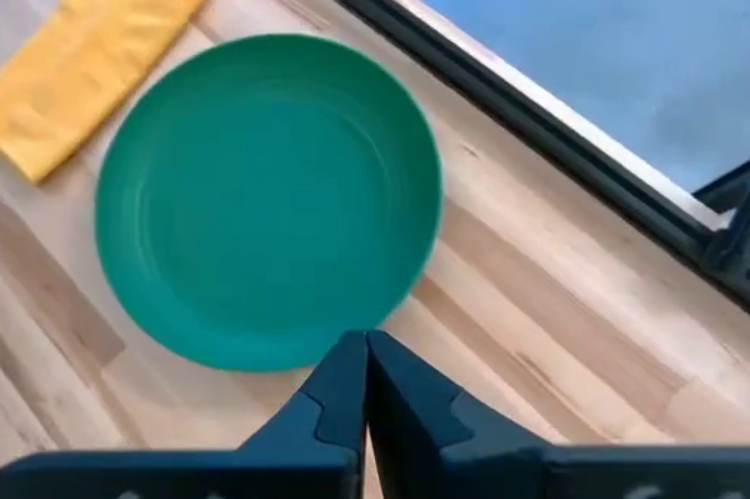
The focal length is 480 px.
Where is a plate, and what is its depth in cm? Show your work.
Pixel: (270, 190)
Opposite edges: (116, 292), (420, 110)
Apparent size = √((420 - 116)² + (292 - 110)²) = 354 px
Real size ≈ 26.1 cm
Depth = focal length · real size / apparent size = 480 · 26.1 / 354 = 35.4 cm
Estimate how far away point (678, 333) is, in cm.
32.9
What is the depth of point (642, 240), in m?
0.344
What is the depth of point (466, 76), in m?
0.385
